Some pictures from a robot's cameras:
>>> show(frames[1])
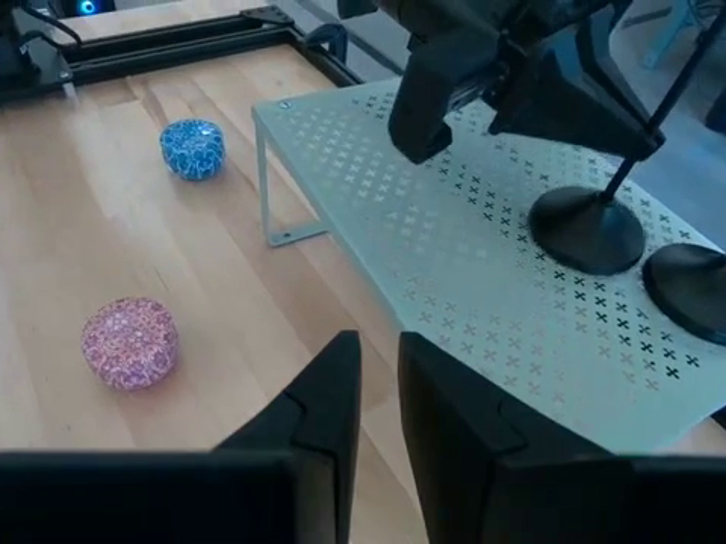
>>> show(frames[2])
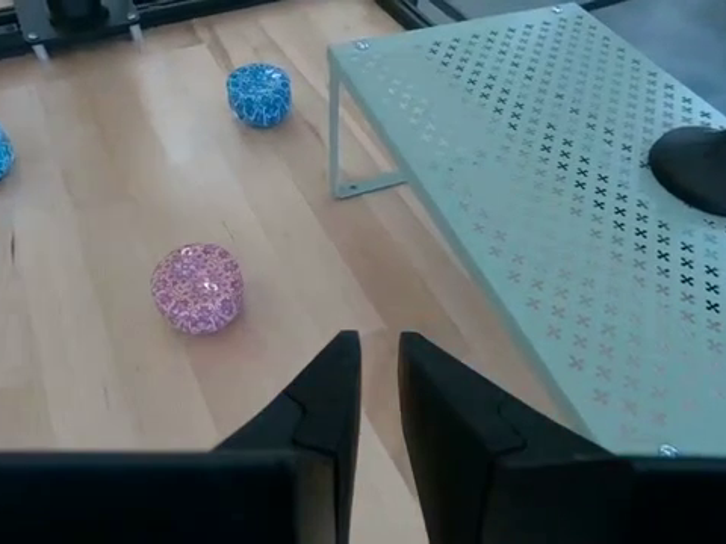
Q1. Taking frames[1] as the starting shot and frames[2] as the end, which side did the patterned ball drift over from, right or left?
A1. Left

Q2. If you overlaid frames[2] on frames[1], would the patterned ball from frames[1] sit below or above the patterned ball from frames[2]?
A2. Below

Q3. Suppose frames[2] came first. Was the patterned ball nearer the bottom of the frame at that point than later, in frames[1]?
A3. No

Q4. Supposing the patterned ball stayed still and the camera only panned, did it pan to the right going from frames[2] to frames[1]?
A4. Yes

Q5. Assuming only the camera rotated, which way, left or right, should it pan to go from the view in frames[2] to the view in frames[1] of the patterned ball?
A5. Right

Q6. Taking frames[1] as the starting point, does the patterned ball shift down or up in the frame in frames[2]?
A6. Up

